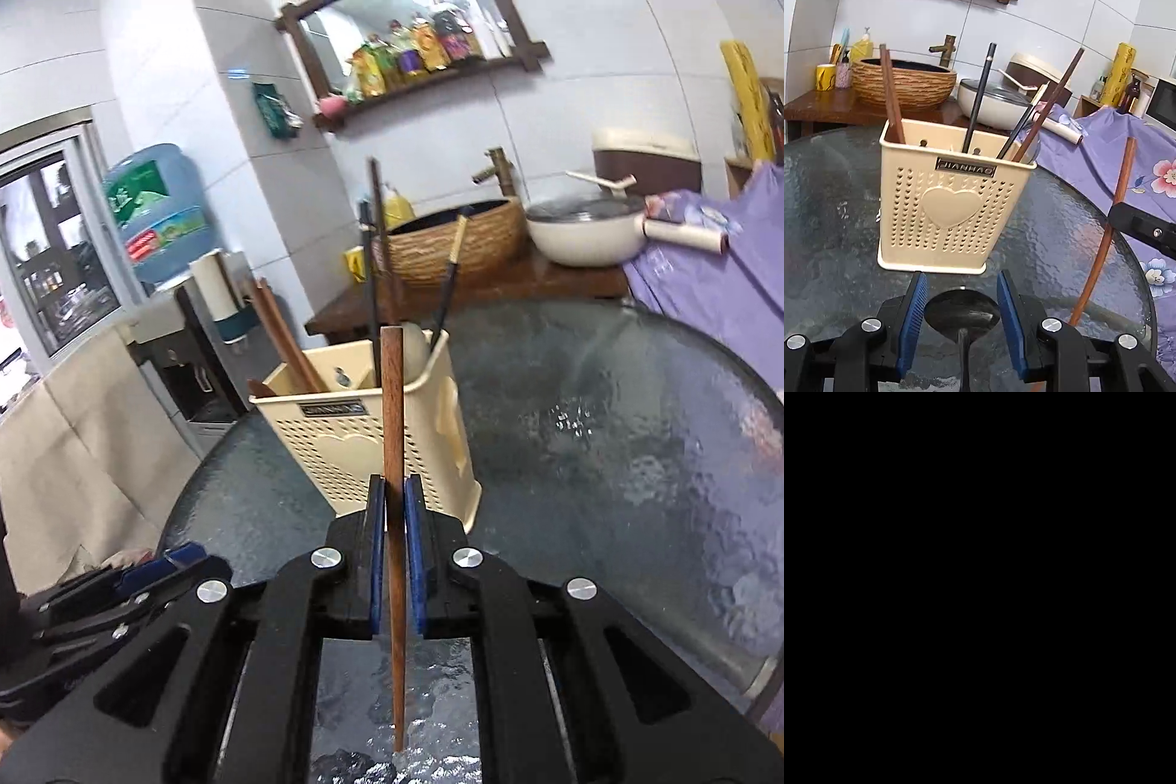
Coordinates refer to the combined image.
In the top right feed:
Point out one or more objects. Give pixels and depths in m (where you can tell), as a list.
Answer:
- dark metal spoon [962, 317]
- purple flowered cloth [1174, 188]: 0.667 m
- white lidded pan [997, 104]: 0.779 m
- round textured glass tabletop [787, 230]
- raised heart [953, 210]: 0.246 m
- woven basin [904, 84]: 0.706 m

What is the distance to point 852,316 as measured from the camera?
0.701 ft

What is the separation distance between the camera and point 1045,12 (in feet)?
3.26

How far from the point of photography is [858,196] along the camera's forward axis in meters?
0.38

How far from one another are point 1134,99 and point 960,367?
1.21m

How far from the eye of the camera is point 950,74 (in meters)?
0.79

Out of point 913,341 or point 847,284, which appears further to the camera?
point 847,284

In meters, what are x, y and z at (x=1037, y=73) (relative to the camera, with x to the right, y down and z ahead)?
(0.234, -0.492, 0.936)

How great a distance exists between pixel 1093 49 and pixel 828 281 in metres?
1.47

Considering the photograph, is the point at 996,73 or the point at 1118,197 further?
the point at 996,73

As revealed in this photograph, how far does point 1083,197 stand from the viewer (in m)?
0.61

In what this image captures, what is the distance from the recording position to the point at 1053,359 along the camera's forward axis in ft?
0.21

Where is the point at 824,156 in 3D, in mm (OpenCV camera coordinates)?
(-309, -84, 446)

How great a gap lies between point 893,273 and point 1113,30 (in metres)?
1.53

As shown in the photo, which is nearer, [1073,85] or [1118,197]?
[1118,197]

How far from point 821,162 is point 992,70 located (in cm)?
95.9

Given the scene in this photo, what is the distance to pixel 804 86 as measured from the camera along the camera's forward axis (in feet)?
2.49

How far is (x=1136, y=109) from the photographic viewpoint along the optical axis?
97.9cm
